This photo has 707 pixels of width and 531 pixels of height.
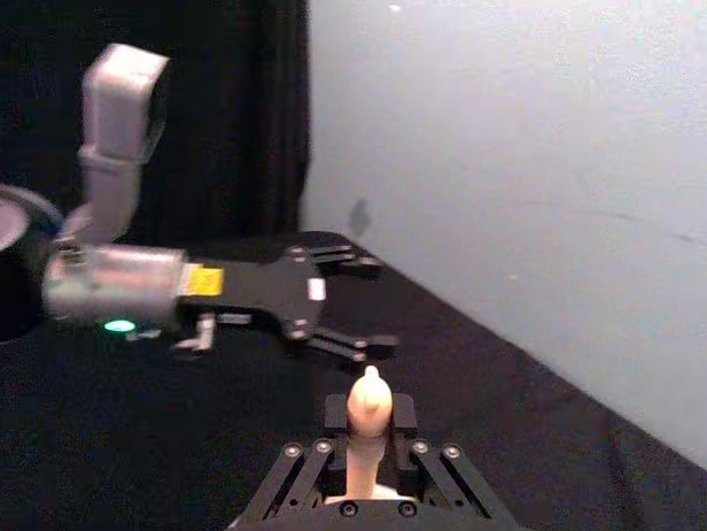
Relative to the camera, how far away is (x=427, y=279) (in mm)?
653

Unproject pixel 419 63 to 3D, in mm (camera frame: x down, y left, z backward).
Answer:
(-270, -88, -602)

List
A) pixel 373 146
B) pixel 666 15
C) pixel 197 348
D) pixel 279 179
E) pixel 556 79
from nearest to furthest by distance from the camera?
pixel 197 348
pixel 666 15
pixel 556 79
pixel 373 146
pixel 279 179

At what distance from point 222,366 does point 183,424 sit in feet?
0.276

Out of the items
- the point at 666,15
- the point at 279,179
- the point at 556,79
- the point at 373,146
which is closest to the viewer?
the point at 666,15

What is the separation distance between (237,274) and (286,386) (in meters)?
0.155

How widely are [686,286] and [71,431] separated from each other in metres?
0.507

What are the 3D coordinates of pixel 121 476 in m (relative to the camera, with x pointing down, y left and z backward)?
(0.149, 0.164, -0.314)

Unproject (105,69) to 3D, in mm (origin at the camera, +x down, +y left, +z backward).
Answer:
(-84, 107, -190)

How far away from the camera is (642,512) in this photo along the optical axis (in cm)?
32.5

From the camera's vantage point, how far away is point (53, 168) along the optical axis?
0.748m

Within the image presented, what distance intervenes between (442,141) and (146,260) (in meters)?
0.420

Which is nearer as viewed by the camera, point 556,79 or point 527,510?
point 527,510

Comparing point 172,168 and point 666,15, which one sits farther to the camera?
point 172,168

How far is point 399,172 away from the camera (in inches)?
26.49

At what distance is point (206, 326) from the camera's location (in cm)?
28.8

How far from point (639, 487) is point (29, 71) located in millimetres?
933

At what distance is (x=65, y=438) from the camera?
340mm

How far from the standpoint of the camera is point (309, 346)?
0.293m

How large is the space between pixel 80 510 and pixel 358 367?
20.2 centimetres

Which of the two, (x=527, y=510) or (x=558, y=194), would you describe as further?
(x=558, y=194)

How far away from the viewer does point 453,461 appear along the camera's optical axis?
0.420 ft

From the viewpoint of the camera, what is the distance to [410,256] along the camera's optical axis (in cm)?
67.9
